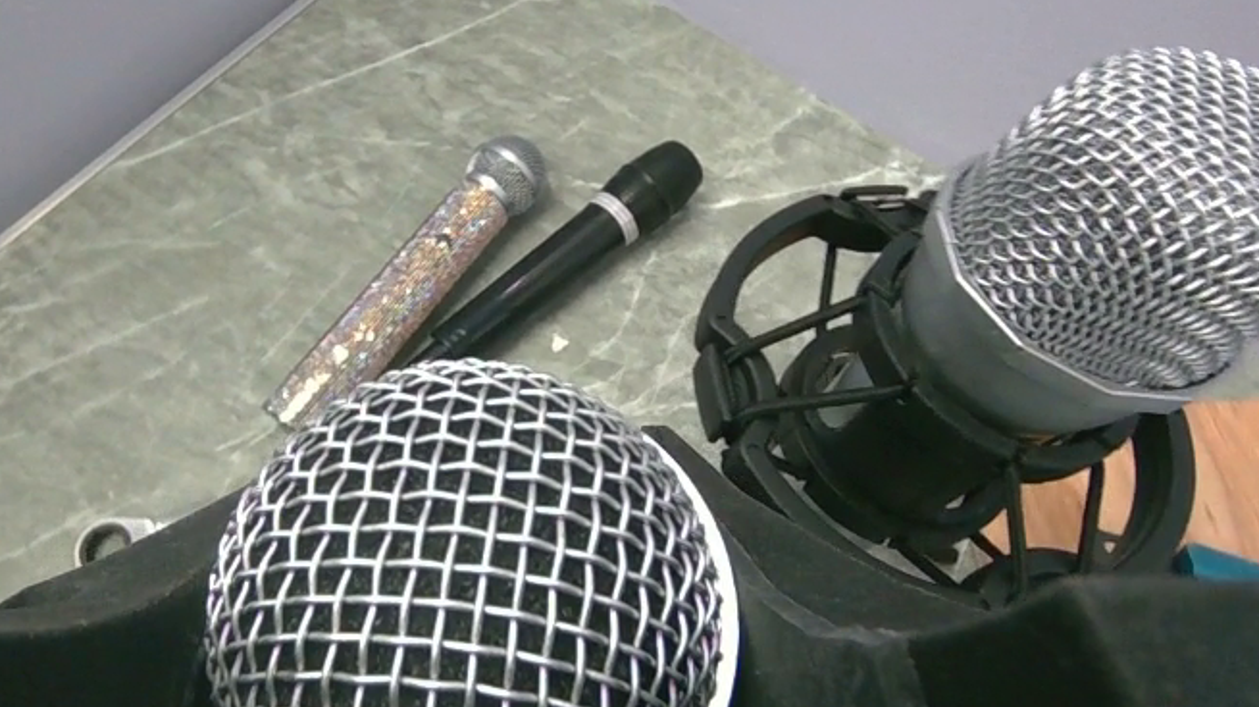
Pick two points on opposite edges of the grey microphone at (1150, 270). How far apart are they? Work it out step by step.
True size ≈ 4.4 cm
Opposite edges: (1023, 122), (1229, 363)
Size in pixels = √((1229 − 1023)² + (363 − 122)²) = 317 px
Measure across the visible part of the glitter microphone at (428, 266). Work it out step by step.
True size ≈ 22.3 cm
Opposite edges: (294, 427), (532, 144)
Size in pixels = √((532 − 294)² + (427 − 144)²) = 370 px
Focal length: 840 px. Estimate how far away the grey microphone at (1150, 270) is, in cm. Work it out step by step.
Depth = focal length × true size ÷ size in pixels = 840 × 4.4 ÷ 317 = 11.7 cm
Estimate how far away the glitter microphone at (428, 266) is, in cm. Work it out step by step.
Depth = focal length × true size ÷ size in pixels = 840 × 22.3 ÷ 370 = 50.6 cm
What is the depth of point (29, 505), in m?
0.475
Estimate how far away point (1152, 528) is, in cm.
15.2
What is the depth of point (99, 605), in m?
0.070
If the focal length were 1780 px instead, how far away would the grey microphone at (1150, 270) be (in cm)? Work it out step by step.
Depth = focal length × true size ÷ size in pixels = 1780 × 4.4 ÷ 317 = 24.7 cm
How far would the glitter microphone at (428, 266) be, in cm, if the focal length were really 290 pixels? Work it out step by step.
Depth = focal length × true size ÷ size in pixels = 290 × 22.3 ÷ 370 = 17.5 cm
